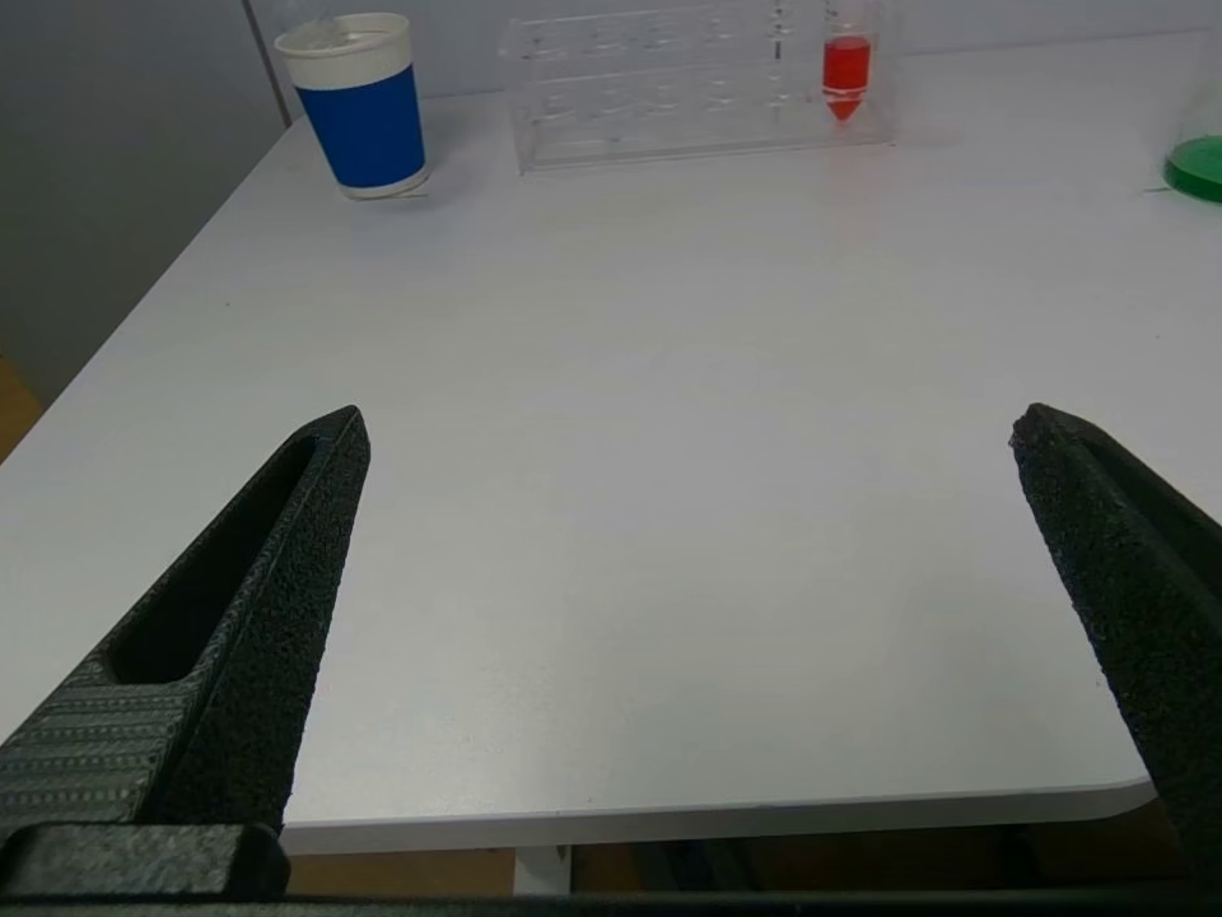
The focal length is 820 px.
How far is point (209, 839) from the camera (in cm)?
6.0
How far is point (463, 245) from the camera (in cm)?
47.5
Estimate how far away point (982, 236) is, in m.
0.429
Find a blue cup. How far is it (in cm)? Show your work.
Position in the image: (363, 107)
Edges: (304, 110), (417, 95)
Size in pixels = sqrt((417 - 304)^2 + (110 - 95)^2) = 114 px
Physical size ≈ 6.9 cm
Distance = focal length * physical size / size in pixels = 820 * 6.9 / 114 = 49.6 cm
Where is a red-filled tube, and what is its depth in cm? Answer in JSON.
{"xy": [845, 69], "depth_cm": 50.3}
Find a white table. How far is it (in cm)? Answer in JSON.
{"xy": [639, 422], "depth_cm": 33.6}
